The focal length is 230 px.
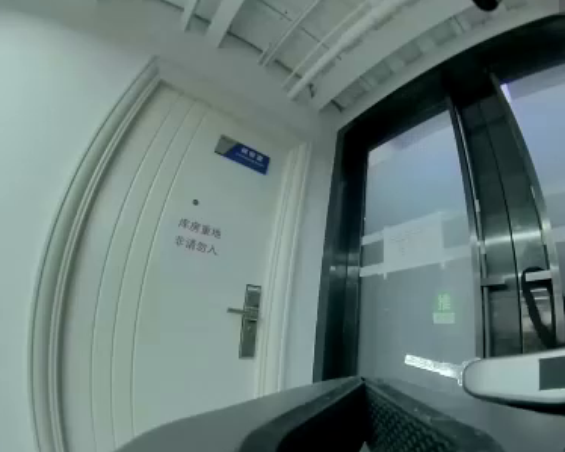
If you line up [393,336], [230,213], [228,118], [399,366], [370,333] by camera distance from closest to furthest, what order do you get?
[399,366]
[393,336]
[370,333]
[230,213]
[228,118]

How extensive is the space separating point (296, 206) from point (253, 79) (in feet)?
2.889

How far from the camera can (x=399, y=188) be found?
1122 millimetres

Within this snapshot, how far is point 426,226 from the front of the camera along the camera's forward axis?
0.880 meters

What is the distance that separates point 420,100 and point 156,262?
5.500 feet

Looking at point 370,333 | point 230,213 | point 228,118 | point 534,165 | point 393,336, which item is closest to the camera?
point 534,165

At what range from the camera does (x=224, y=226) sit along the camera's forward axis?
43.29 inches

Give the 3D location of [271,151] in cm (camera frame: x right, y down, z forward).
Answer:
(-7.5, -42.9, 136.7)

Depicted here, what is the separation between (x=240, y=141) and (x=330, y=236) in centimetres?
72.3

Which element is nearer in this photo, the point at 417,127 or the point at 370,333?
the point at 370,333

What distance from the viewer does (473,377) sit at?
83 millimetres

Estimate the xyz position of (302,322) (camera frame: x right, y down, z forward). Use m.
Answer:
(0.086, 0.485, 1.087)

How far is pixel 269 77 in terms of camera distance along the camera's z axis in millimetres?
1501

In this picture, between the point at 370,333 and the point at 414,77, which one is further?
the point at 414,77

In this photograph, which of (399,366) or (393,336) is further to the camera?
(393,336)

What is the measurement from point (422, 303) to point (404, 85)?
1407 millimetres

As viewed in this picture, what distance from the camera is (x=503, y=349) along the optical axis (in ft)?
1.326

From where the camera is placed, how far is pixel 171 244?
0.959m

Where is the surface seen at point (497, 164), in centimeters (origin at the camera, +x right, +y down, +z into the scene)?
(80.9, -29.5, 64.1)

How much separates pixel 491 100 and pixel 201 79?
1.473 m

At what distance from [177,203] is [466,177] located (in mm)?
1201

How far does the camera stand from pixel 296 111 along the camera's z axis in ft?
5.093

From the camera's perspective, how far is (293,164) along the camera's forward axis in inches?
54.77
